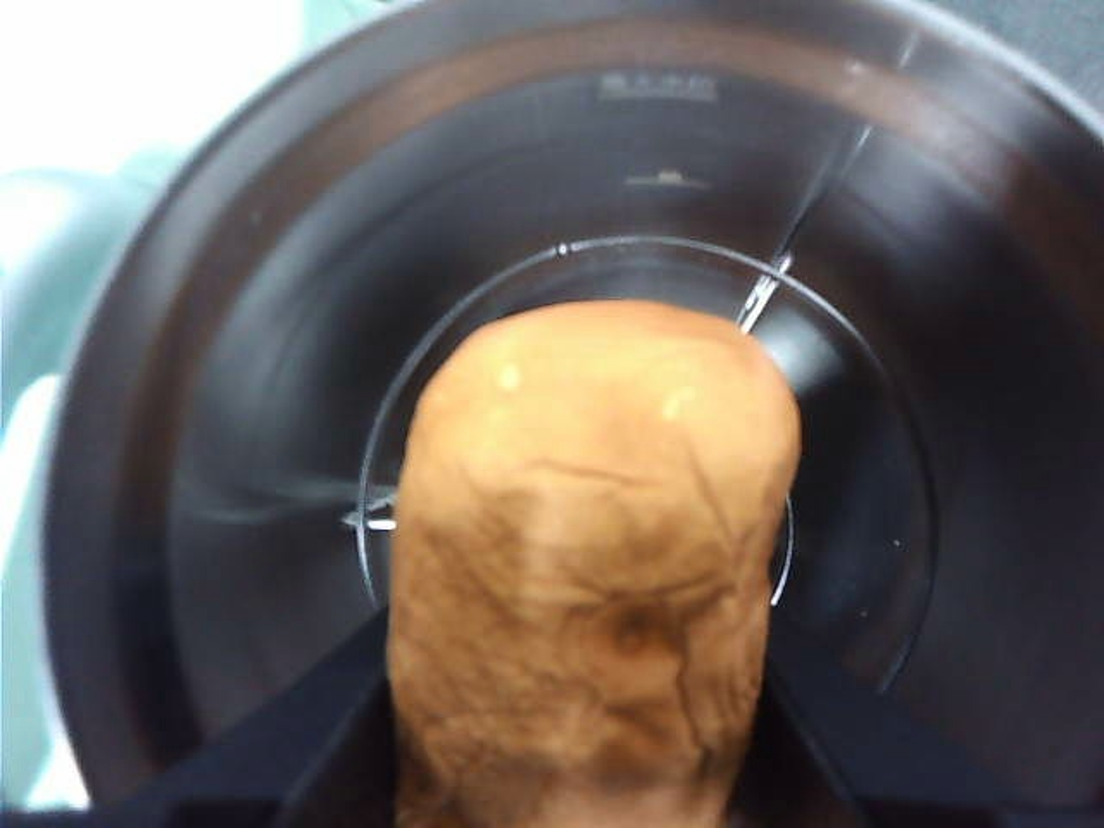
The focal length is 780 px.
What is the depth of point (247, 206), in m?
0.102
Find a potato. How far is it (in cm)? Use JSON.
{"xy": [594, 551], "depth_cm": 7.1}
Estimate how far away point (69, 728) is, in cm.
9.9
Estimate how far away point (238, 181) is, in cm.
9.9
